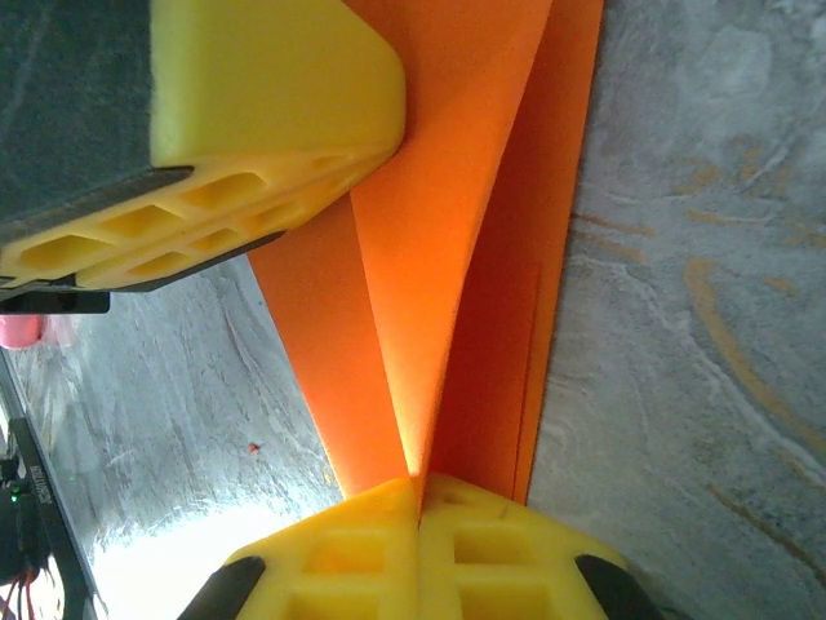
Let me know the depth of the orange sheet at (368, 342).
(A) 110 mm
(B) 56 mm
(C) 28 mm
(D) 218 mm
=> A
distance left right from fingers to the orange sheet at (368, 342)? A rough figure will do.
=> Left: 11 mm.
Where does the orange sheet at (368, 342) lie vertically with respect to the gripper's line of approach, according to the wrist camera? A rough figure will do.
=> Up: 19 mm.
